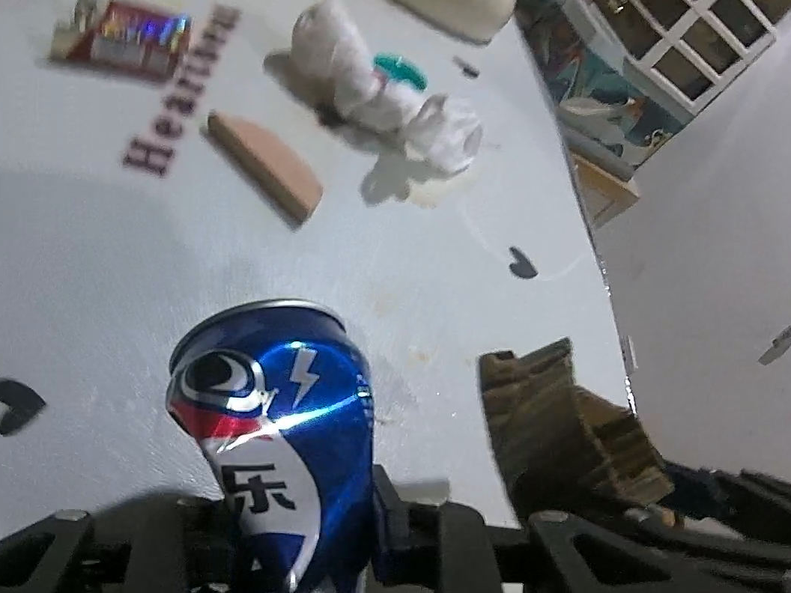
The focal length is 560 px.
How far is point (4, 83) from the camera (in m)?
0.290
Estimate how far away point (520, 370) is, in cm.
20.0
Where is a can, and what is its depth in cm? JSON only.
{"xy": [270, 388], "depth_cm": 11.3}
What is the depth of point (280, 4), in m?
0.445
